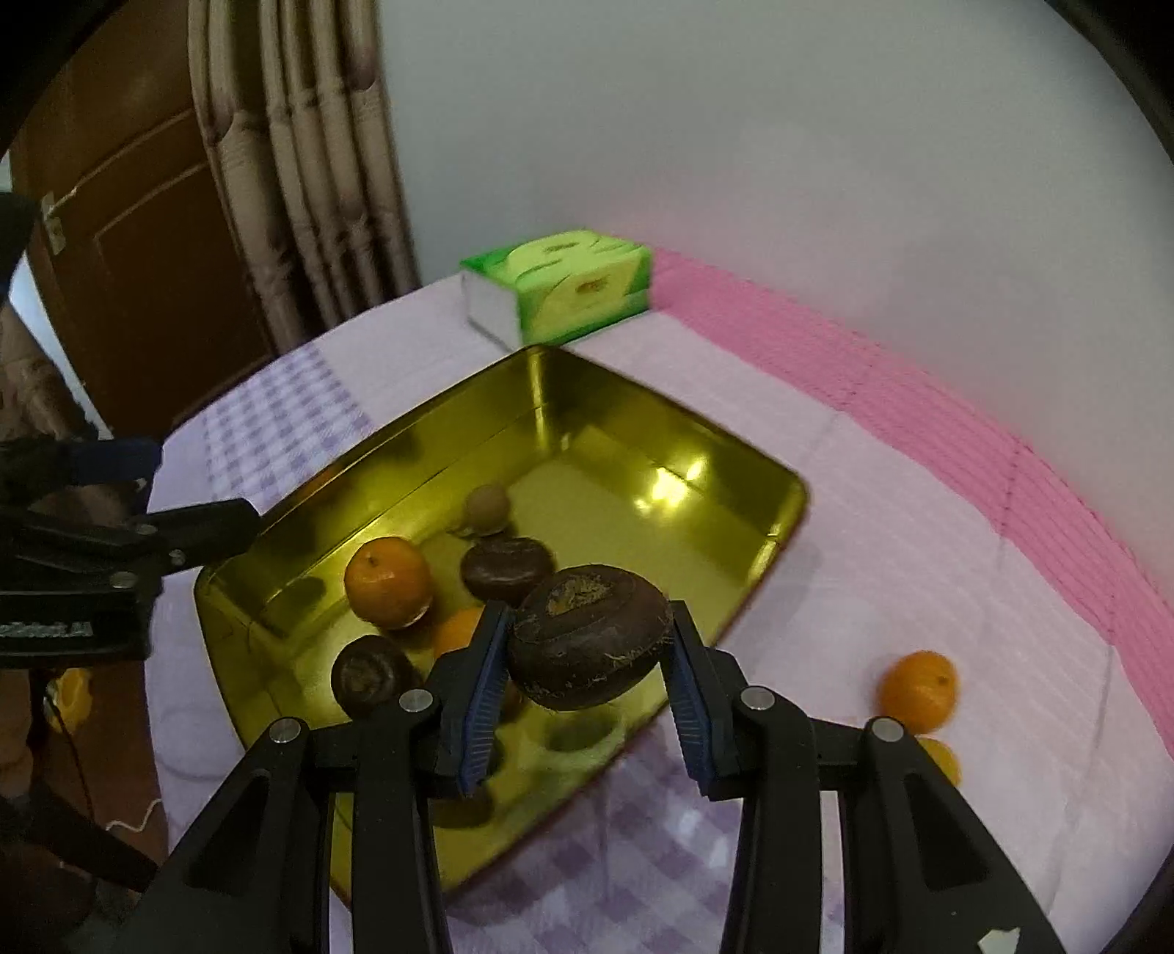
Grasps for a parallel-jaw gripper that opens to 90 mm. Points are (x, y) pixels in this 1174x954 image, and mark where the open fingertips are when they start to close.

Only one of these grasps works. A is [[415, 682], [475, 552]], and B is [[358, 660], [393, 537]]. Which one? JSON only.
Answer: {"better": "B", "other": "slips"}

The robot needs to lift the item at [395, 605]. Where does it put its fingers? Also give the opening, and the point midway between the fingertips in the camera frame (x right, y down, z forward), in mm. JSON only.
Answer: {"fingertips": [[346, 636], [449, 556]], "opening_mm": 63, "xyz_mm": [-84, 45, 191]}

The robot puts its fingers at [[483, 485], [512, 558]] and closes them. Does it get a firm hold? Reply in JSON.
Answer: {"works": true}

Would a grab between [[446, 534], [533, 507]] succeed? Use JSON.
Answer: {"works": true}

